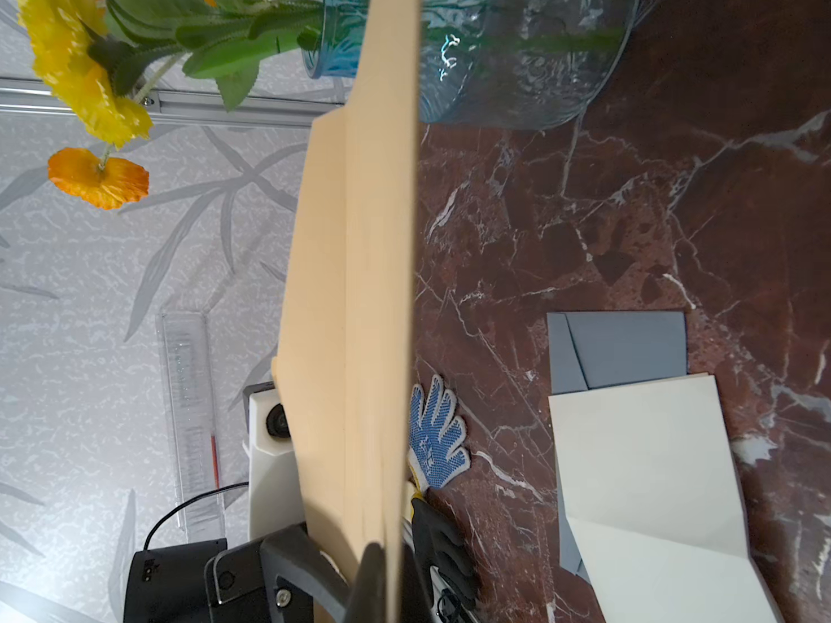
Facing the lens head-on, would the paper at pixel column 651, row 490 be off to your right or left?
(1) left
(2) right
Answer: 1
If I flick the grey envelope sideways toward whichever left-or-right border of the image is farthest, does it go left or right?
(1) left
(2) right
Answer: 1
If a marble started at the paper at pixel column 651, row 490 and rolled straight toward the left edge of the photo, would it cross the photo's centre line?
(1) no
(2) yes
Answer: 2
